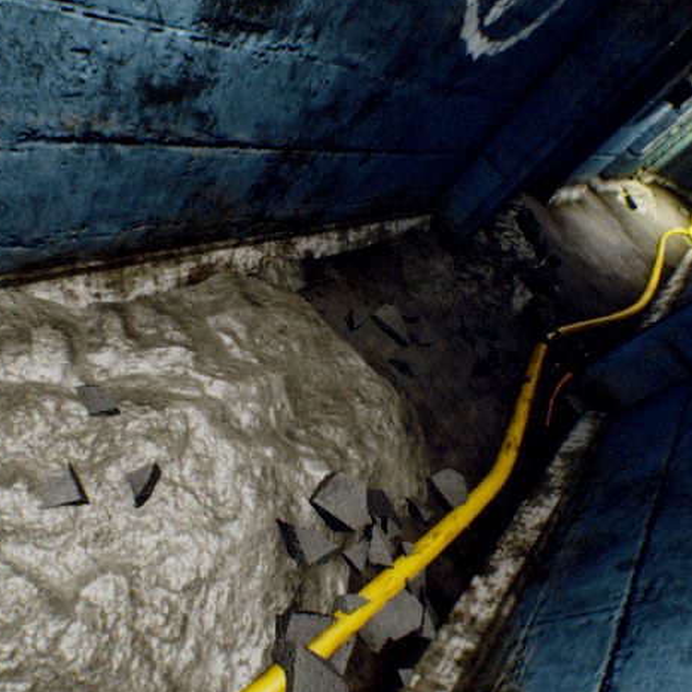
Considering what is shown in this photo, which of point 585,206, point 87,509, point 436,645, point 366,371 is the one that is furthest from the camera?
point 585,206

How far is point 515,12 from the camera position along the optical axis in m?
1.94

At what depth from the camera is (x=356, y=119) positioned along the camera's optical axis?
5.99ft

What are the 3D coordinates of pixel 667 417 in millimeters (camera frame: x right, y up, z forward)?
(1478, -333, 2326)

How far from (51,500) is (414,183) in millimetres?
2333

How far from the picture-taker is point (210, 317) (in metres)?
1.79

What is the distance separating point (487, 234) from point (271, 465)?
2960 mm

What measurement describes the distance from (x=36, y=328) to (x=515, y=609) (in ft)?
5.75

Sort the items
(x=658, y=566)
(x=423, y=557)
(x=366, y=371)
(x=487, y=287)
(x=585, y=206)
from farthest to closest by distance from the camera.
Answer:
(x=585, y=206), (x=487, y=287), (x=366, y=371), (x=423, y=557), (x=658, y=566)

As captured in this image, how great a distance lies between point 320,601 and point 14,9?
1597 millimetres

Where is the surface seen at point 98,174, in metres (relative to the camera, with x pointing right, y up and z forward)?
(-0.67, 0.46, 1.24)

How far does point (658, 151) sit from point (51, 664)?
10246 millimetres

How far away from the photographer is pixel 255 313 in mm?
1903

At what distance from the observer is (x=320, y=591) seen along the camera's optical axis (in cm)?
144

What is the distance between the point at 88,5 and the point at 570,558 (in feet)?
6.71

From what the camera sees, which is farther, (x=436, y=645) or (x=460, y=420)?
(x=460, y=420)

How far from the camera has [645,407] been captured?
2.69 meters

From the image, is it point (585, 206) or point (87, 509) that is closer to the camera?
point (87, 509)

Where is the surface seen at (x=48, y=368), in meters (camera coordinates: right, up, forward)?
(-0.84, -0.06, 1.28)

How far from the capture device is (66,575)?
105 centimetres

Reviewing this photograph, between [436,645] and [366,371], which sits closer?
[436,645]

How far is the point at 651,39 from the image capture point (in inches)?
93.9

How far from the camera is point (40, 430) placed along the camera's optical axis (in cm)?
117
